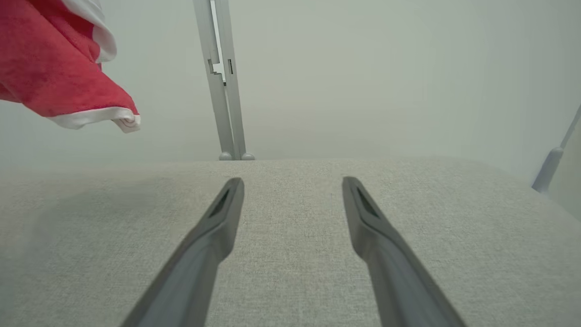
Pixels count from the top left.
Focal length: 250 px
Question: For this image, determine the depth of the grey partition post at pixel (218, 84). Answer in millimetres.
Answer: 661

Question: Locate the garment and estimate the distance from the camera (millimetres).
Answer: (25, 48), 175 mm

